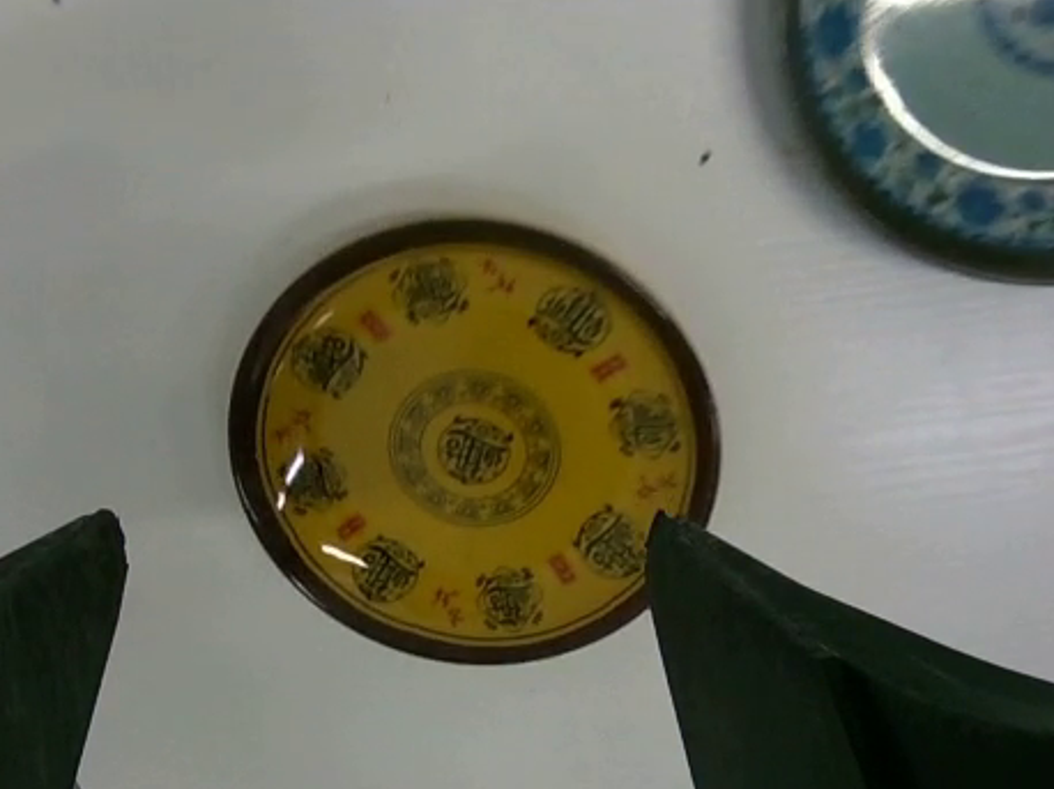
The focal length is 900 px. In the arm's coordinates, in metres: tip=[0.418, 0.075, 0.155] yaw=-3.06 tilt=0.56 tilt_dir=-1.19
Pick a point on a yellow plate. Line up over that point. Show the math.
Yellow plate: at (472, 415)
Going straight down, the gripper lands at: (478, 337)
Gap right in the image ≈ -0.002 m
Gap up in the image ≈ -0.025 m
Image right, in the arm's axes = (cos(yaw), sin(yaw)) = (cos(-3.06), sin(-3.06)) = (-0.997, -0.082)
Image up, in the arm's axes = (-sin(yaw), cos(yaw)) = (0.082, -0.997)
Move = gap right * image right + gap up * image up = -0.002 * (-0.997, -0.082) + (-0.025) * (0.082, -0.997) = (0.000, 0.025) m
New position = tip + move = (0.418, 0.075) + (0.000, 0.025) = (0.418, 0.100) m
Distance to move = sqrt(0.000^2 + 0.025^2) = 0.025 m
Already lined up (within 0.02 m)? 0.025 >= 0.02, so no
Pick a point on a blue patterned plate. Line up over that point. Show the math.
Blue patterned plate: at (970, 5)
Going straight down, the gripper lands at: (478, 337)
Gap right in the image ≈ 0.121 m
Gap up in the image ≈ 0.090 m
Image right, in the arm's axes = (cos(yaw), sin(yaw)) = (cos(-3.06), sin(-3.06)) = (-0.997, -0.082)
Image up, in the arm's axes = (-sin(yaw), cos(yaw)) = (0.082, -0.997)
Move = gap right * image right + gap up * image up = 0.121 * (-0.997, -0.082) + 0.090 * (0.082, -0.997) = (-0.113, -0.100) m
New position = tip + move = (0.418, 0.075) + (-0.113, -0.100) = (0.305, -0.025) m
Distance to move = sqrt((-0.113)^2 + (-0.100)^2) = 0.151 m
Already lined up (within 0.02 m)? 0.151 >= 0.02, so no
